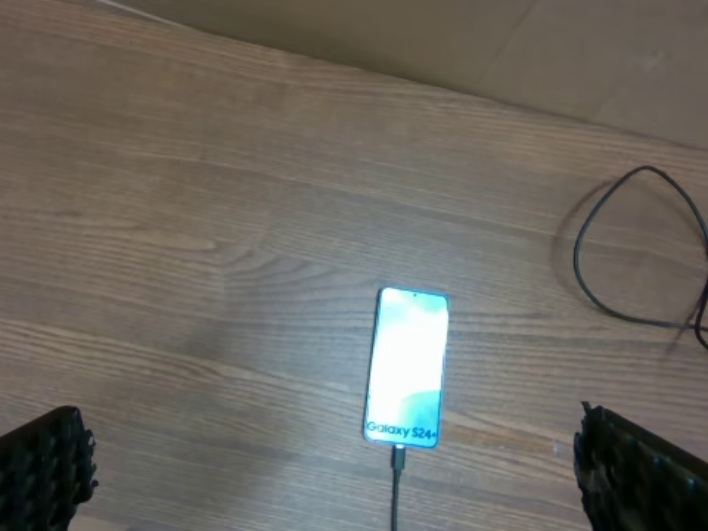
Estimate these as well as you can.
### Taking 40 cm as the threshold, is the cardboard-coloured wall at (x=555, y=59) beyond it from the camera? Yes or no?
Yes.

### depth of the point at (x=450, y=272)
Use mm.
Depth: 539 mm.

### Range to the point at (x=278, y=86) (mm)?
Approximately 561 mm.

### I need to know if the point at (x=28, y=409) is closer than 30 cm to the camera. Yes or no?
No.

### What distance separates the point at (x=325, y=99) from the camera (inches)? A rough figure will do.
Its depth is about 22 in.

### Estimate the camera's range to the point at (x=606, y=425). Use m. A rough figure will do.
About 0.08 m.

